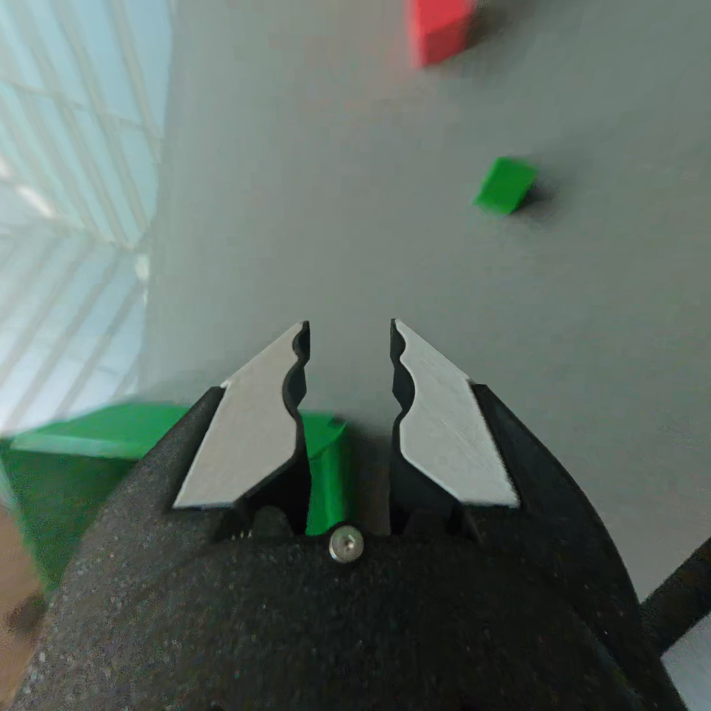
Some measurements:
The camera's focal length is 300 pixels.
Question: Camera distance of point [314, 305]? Roughly is fine. Answer in a sentence.
Answer: Point [314, 305] is at a depth of 10 in.

Question: In this photo, does point [662, 516] lie less than 20 in from the point the shot was taken from? (yes/no)
Answer: yes

Question: How far is point [491, 36] from where the picture was taken? Roughly is fine. Answer in a sentence.
Answer: Point [491, 36] appears at a camera distance of 7 in.

Question: What is the true 3D distance from point [46, 267] to point [314, 305]? Roughly is fine. Answer in a sentence.
Answer: The distance of point [46, 267] from point [314, 305] is about 12 in.

Question: Report the depth value at point [46, 267]. Roughly is fine. Answer in a sentence.
Answer: The distance from the camera to point [46, 267] is 12 in.

Question: How far from the camera would you say point [346, 260] is? Roughly is fine. Answer in a sentence.
Answer: Relative to the camera, point [346, 260] sits at a depth of 10 in.

Question: Looking at this photo, what's the depth of point [220, 258]? Roughly is fine. Answer in a sentence.
Answer: The distance from the camera to point [220, 258] is 11 in.

